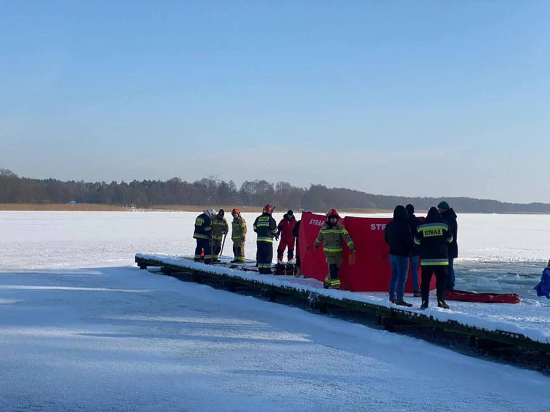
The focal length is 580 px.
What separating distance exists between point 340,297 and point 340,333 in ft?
3.31

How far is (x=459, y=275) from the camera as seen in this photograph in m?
14.4

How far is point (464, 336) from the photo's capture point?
7.73 metres

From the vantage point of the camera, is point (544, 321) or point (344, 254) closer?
point (544, 321)

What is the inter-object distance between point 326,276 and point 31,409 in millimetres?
5955

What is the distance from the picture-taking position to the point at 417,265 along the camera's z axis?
9516 mm

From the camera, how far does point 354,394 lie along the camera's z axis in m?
5.10

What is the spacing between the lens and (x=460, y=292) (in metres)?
9.32

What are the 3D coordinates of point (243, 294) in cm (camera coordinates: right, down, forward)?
(-64, 179, 1173)

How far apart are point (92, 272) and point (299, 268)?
19.0 ft

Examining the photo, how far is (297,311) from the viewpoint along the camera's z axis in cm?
962

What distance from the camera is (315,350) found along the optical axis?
22.2ft

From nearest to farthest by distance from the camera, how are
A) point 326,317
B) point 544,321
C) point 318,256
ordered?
point 544,321, point 326,317, point 318,256

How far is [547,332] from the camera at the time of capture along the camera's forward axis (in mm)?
5949

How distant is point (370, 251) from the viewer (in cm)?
973

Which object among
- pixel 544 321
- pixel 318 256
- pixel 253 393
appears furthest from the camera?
pixel 318 256

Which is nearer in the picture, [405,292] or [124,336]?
[124,336]

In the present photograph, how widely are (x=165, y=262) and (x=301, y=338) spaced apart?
7841 mm

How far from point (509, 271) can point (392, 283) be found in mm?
8452

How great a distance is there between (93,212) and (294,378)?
6993 cm

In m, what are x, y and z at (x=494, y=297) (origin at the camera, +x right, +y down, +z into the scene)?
(3.32, 1.39, 8.80)

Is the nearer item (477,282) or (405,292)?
(405,292)

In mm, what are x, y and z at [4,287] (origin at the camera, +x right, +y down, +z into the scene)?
(-5330, 1611, 11500)
